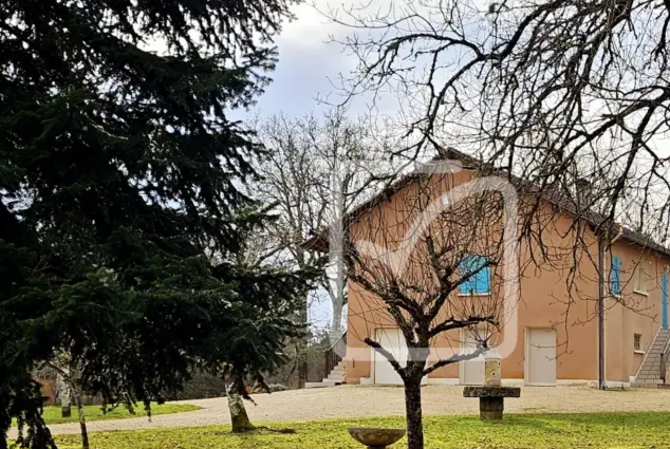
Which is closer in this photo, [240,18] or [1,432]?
[1,432]

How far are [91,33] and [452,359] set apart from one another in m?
6.09

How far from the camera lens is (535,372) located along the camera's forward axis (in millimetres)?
28733

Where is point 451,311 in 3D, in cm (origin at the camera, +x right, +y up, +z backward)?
(205, -152, -1639)

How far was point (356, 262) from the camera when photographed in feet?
40.7

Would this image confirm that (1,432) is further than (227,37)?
No

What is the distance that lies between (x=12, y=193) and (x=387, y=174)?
3382 mm

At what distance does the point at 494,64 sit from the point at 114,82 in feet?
14.7

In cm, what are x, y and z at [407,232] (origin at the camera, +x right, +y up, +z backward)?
(100, -12, -1296)

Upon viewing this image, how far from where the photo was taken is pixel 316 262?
32.8 ft

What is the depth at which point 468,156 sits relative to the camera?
680 centimetres

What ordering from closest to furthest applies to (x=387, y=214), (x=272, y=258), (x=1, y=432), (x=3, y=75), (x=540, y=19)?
(x=540, y=19)
(x=1, y=432)
(x=3, y=75)
(x=387, y=214)
(x=272, y=258)

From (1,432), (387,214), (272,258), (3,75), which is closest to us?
(1,432)

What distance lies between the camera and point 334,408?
2356 cm

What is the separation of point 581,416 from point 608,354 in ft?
28.3

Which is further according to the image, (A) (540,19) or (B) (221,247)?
(B) (221,247)

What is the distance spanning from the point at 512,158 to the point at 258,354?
2.97 m

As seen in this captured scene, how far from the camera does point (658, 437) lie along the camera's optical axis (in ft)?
57.7

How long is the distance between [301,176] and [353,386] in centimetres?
697

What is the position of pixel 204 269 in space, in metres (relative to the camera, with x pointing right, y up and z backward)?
(-1.22, -0.43, -9.06)

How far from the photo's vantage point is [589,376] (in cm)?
2859

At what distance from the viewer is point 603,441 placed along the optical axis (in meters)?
17.1

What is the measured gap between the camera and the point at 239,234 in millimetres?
10340
